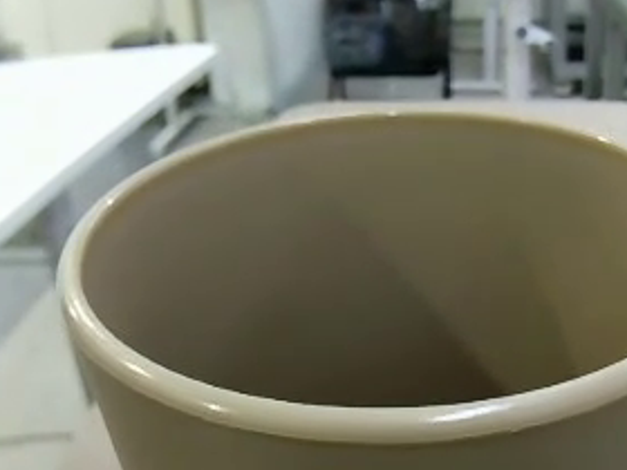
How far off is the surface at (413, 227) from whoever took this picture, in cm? 12.9 cm
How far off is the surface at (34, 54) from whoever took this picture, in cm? 365.2 cm
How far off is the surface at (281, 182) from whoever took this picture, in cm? 12.4 cm
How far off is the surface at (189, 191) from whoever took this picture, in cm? 11.5 cm
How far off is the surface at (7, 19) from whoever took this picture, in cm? 459.3 cm
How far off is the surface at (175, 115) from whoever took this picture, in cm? 349.3 cm
